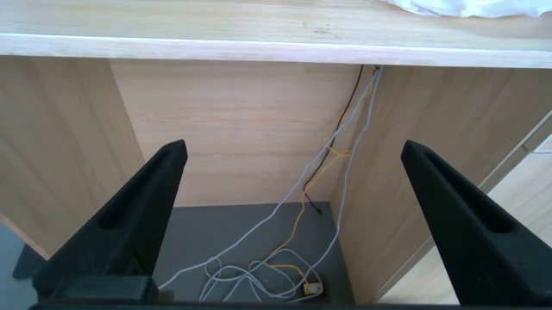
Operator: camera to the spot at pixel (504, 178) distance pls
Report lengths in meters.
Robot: Around 0.497 m
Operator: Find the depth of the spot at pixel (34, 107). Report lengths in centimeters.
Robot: Around 51.0 cm
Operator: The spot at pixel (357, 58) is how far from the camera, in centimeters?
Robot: Around 28.1 cm
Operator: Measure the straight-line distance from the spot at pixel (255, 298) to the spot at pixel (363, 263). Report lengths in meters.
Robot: Around 0.423 m
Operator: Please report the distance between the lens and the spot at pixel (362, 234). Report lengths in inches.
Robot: Around 39.6 in
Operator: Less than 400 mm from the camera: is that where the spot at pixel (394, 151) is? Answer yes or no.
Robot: No
